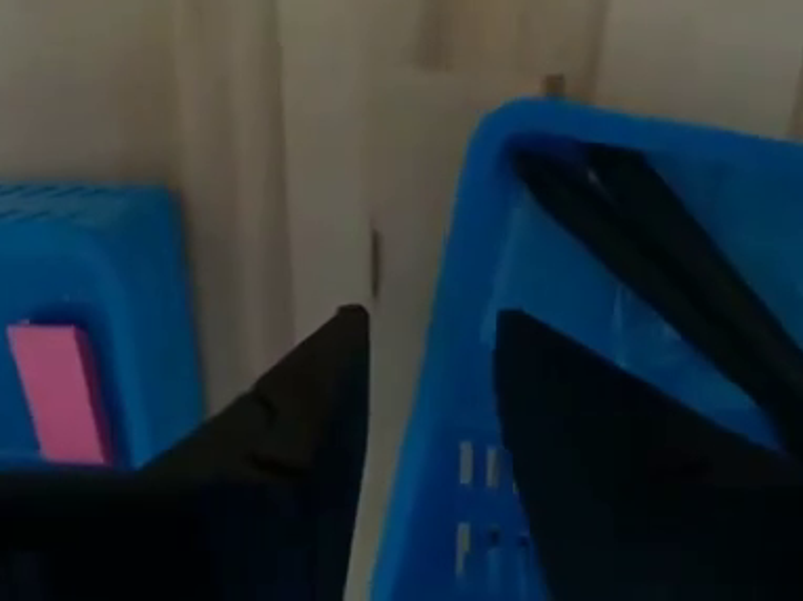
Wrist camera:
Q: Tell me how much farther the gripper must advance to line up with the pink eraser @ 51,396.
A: Still 63 mm.
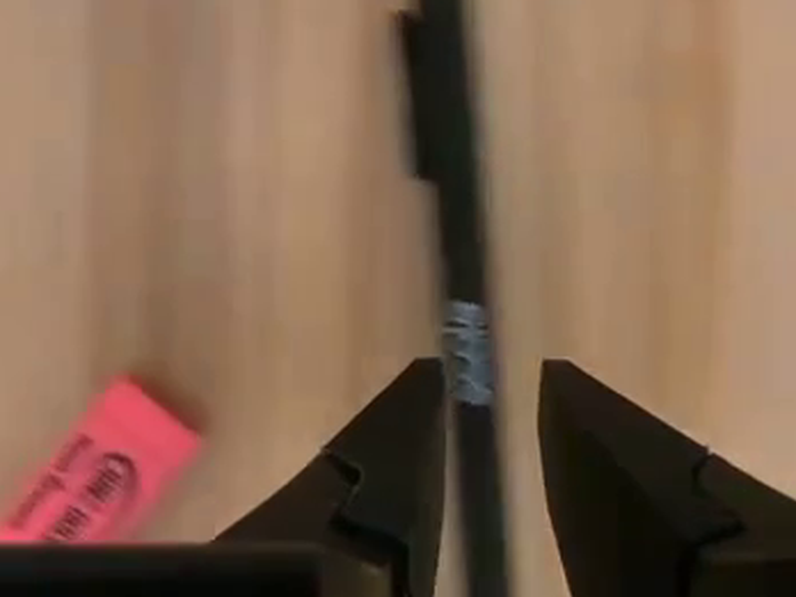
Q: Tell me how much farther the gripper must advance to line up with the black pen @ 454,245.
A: Still 30 mm.
